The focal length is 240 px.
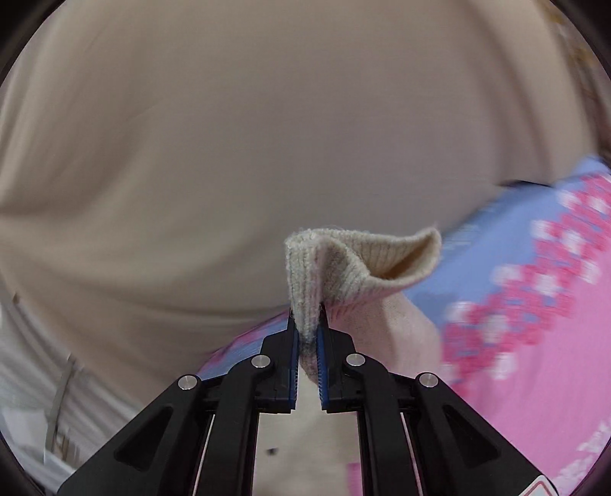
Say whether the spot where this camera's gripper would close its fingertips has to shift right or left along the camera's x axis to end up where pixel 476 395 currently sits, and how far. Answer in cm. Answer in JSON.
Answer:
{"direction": "right", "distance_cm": 19.0}

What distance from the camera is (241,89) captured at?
0.19 meters

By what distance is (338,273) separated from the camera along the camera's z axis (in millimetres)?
108

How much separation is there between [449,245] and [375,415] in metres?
0.34

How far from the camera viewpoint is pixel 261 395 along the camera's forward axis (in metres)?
0.06

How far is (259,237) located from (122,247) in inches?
9.01

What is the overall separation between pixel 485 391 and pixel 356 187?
29.5cm

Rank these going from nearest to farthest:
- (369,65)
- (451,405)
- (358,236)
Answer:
(451,405), (358,236), (369,65)

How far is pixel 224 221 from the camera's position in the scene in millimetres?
281

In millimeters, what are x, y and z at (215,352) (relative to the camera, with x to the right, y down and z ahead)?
(-258, 274, 592)

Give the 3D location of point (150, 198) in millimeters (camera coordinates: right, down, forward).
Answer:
(-205, -75, 253)

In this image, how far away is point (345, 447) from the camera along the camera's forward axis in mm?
248

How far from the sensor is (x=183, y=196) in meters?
0.25

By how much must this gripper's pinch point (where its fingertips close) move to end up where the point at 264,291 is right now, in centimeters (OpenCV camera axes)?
(-7.6, 2.6, 27.4)

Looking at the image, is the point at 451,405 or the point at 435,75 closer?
the point at 451,405

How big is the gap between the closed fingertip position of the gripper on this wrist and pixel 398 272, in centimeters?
5.8

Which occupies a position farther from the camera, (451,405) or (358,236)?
(358,236)

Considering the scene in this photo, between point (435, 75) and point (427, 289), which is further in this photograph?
point (427, 289)

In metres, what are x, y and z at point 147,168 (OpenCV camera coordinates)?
(-0.202, -0.110, 0.234)

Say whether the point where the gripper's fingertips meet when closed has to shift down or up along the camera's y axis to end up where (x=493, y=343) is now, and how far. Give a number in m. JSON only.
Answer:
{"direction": "down", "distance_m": 0.068}

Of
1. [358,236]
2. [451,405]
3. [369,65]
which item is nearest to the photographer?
[451,405]

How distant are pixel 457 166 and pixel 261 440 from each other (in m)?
0.58

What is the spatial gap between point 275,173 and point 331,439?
0.37m

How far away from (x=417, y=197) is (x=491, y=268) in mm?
148

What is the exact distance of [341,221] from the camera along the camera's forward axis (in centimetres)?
30.9

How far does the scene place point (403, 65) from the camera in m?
0.18

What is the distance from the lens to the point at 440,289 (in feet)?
0.97
